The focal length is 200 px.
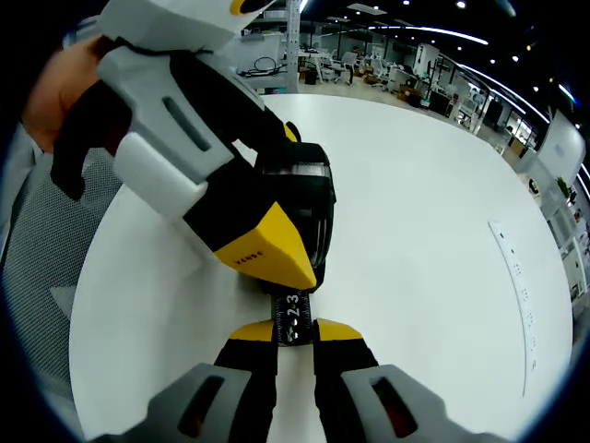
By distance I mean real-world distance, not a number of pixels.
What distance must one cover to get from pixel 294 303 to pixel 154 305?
4.71 inches

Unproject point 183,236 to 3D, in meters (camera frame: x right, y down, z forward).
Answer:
(-0.109, 0.008, 0.163)

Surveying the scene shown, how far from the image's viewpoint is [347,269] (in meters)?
0.152

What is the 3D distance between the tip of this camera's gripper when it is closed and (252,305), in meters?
0.039

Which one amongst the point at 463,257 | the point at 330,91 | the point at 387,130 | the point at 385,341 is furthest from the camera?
the point at 330,91

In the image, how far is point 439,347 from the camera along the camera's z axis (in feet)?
0.356

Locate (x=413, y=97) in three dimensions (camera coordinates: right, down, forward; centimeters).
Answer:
(245.6, -280.0, 295.3)

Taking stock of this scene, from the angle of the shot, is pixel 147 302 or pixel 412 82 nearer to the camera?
pixel 147 302

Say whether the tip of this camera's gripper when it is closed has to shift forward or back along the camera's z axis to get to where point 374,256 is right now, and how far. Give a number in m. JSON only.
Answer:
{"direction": "forward", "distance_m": 0.035}

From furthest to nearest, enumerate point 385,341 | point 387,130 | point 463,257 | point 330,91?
point 330,91 > point 387,130 > point 463,257 > point 385,341

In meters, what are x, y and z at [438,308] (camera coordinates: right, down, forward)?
(0.123, 0.071, 0.129)

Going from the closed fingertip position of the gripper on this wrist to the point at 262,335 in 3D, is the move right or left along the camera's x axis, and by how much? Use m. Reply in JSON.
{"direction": "left", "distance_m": 0.022}

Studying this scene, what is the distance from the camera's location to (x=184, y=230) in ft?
0.549

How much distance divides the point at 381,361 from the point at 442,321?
0.070 m

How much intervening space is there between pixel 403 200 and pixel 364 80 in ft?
17.078

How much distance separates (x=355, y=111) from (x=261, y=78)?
0.687 m

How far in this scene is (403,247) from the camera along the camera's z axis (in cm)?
16.6

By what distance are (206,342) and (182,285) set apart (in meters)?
0.052

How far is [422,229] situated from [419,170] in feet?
0.409

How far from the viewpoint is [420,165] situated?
0.846 ft

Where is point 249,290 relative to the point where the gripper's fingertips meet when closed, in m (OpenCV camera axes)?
(-0.041, -0.015, 0.013)

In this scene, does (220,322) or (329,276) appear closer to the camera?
(220,322)

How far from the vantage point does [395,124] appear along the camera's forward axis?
36.0cm

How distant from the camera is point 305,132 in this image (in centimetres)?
28.9

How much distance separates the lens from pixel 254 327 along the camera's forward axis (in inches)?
3.65

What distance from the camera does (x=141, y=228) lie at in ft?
0.545
